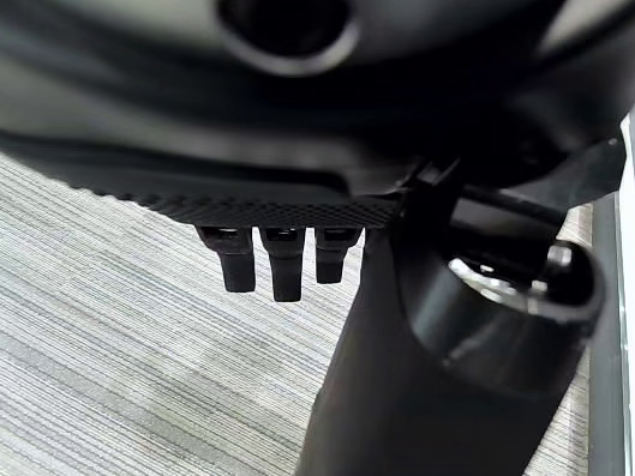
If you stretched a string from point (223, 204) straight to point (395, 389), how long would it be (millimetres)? About 47 mm
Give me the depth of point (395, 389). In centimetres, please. About 6.1 cm
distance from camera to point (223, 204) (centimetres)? About 7.3 cm
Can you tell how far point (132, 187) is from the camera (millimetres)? About 67 mm
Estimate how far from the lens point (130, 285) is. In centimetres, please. About 55.4 cm
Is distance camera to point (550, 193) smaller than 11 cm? Yes
